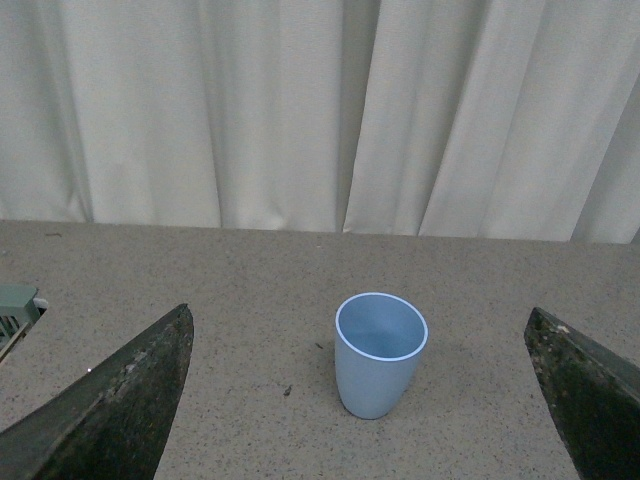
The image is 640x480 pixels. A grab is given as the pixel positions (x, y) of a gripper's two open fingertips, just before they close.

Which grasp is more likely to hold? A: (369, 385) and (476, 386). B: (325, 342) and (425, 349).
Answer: B

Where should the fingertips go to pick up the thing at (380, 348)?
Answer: [[328, 334], [427, 358]]

